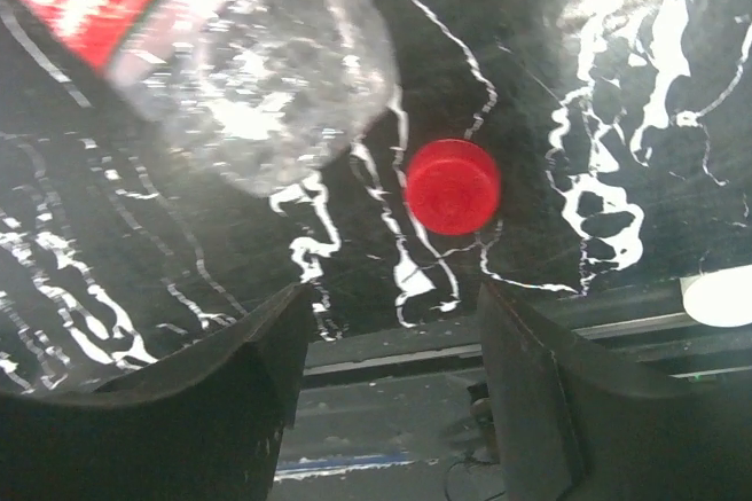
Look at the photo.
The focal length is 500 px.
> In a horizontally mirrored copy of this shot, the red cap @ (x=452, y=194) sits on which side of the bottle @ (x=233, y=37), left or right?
Left
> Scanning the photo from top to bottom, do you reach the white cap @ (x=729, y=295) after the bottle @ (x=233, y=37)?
Yes
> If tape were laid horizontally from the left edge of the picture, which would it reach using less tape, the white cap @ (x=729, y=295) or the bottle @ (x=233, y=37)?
The bottle
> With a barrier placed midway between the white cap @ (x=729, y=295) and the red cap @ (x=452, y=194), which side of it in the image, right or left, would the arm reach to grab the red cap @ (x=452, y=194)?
Left
